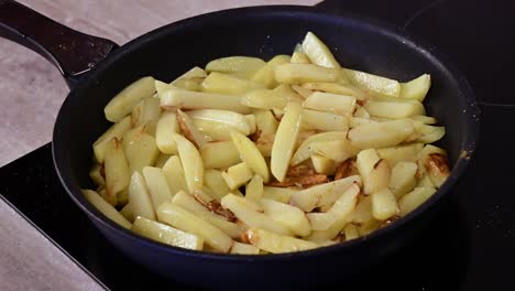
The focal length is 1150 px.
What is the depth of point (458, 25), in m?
0.896
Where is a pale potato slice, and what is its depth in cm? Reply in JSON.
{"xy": [201, 100], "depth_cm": 75.4}
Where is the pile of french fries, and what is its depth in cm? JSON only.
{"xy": [265, 154], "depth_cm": 72.5}
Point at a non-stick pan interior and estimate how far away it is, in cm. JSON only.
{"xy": [252, 43], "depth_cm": 81.7}
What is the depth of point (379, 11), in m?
0.920
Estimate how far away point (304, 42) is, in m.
0.799
